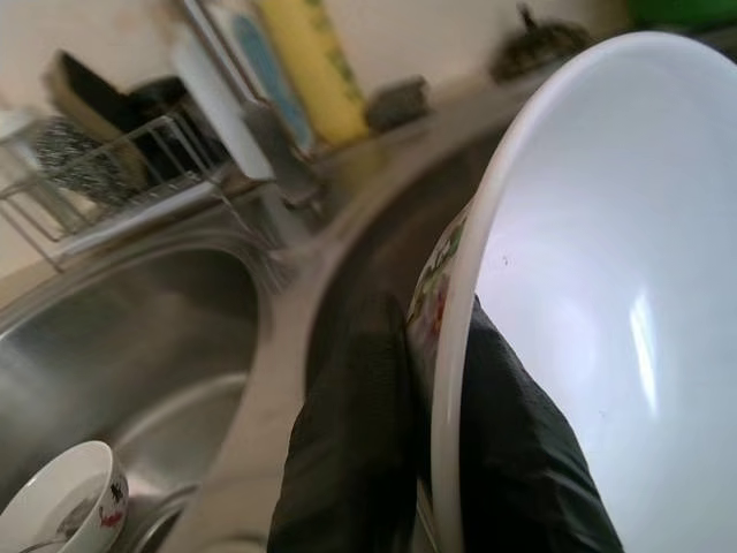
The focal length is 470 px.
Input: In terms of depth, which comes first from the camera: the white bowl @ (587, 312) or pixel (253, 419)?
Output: the white bowl @ (587, 312)
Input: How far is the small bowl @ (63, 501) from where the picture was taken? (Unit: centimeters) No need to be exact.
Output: ~41 centimeters
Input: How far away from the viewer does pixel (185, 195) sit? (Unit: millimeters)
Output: ~413 millimeters
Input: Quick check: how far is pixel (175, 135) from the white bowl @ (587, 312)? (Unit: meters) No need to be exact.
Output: ~0.37 meters
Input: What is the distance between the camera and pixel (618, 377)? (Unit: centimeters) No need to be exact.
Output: ~14 centimeters
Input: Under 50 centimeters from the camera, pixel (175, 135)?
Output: yes
